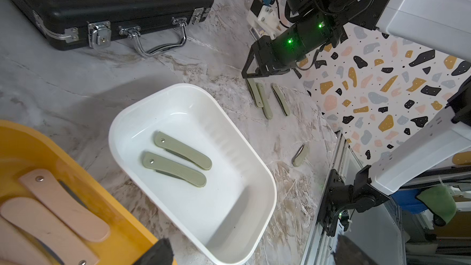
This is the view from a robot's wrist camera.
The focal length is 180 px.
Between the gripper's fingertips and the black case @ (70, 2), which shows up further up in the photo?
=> the black case @ (70, 2)
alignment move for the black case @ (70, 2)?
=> left 0.213 metres, up 0.132 metres
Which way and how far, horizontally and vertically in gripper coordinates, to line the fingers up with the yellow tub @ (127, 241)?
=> left 0.154 metres, down 0.111 metres
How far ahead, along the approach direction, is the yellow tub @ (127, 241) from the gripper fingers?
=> 0.083 metres
